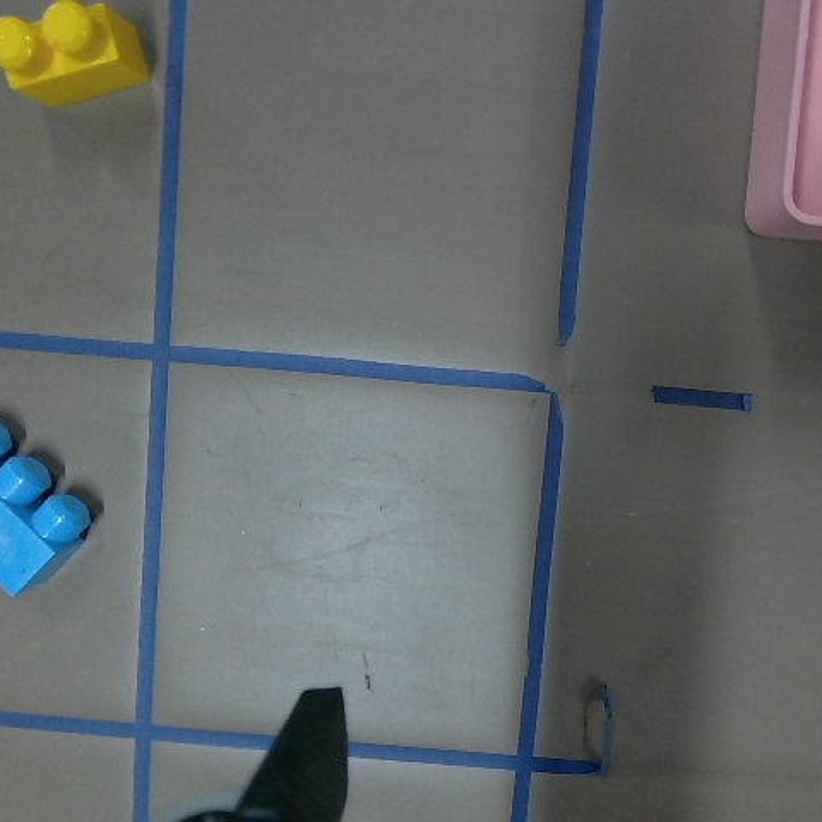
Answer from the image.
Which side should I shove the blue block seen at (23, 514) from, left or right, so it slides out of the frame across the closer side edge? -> right
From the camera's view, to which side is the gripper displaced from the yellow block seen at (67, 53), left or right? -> right
